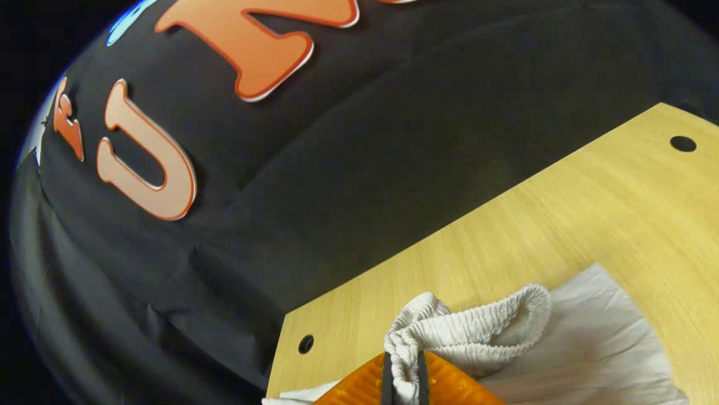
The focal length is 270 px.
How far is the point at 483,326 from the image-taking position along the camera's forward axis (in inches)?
5.43

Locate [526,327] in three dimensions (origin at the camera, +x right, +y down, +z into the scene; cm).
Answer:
(10.5, 8.8, 12.7)

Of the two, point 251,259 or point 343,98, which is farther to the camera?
point 251,259

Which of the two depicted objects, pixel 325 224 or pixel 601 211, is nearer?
pixel 601 211

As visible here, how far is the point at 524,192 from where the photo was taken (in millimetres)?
348

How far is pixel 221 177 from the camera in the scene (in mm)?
464

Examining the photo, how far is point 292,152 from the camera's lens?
430mm

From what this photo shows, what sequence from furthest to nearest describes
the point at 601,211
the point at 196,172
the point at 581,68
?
the point at 196,172
the point at 581,68
the point at 601,211

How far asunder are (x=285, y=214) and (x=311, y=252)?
11.7 cm

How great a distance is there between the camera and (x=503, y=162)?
410mm

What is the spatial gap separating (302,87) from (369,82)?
9.7 cm

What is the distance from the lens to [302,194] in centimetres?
48.6

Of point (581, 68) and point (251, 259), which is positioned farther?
point (251, 259)

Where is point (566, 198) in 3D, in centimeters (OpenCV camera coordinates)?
(26.0, -1.6, 26.7)

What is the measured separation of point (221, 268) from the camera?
2.033 ft

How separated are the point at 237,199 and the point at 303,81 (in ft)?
0.932

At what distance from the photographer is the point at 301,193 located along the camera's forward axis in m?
0.485

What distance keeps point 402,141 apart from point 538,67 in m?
0.268

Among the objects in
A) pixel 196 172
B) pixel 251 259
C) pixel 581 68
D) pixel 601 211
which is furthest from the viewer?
pixel 251 259

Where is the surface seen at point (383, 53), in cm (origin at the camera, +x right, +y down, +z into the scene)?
(2.4, -23.7, 32.0)

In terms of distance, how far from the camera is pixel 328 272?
0.595m

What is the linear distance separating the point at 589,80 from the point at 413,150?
1.177 ft

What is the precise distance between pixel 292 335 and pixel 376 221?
0.345m
